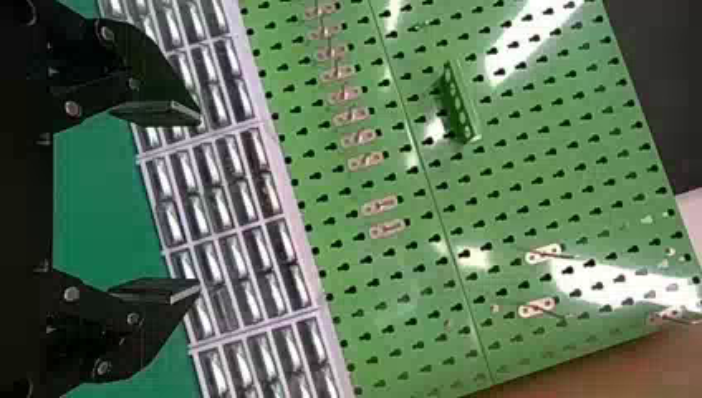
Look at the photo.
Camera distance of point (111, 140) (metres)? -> I'd estimate 0.551 m.
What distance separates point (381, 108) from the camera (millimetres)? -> The depth is 766 mm.
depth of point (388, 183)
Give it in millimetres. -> Maybe 755 mm.
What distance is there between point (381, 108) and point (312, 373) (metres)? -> I get 0.530 m.
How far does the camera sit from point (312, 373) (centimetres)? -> Point (312, 373) sits about 57.9 cm away.
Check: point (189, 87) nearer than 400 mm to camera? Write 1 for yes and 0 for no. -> 0
